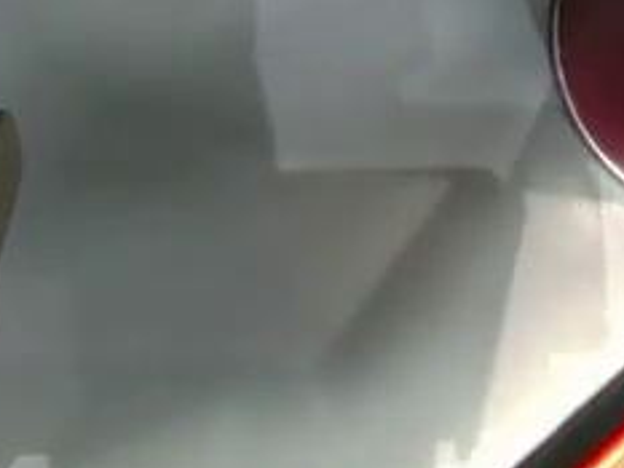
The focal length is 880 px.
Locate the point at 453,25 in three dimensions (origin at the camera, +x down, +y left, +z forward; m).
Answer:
(-0.039, -0.026, 0.162)

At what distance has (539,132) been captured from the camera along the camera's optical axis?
162mm

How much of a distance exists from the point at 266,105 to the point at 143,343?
48 mm

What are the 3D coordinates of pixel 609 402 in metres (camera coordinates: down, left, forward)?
(0.030, -0.054, 0.162)

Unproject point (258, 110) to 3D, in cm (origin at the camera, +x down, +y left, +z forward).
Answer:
(-2.2, 1.0, 15.8)

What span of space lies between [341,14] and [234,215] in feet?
0.138

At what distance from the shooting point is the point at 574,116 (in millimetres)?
162

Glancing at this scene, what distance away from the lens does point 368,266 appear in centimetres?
15.8

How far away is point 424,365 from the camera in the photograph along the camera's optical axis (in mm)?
158

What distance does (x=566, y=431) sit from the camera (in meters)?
0.160

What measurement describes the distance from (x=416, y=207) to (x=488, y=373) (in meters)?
0.032

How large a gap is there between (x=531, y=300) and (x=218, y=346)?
0.187ft

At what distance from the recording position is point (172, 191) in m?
0.156

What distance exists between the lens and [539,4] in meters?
0.164

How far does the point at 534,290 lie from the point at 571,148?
27 mm

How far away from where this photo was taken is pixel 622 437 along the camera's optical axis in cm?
16.1

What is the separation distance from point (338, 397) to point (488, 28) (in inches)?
2.88

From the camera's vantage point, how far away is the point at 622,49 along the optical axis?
139mm
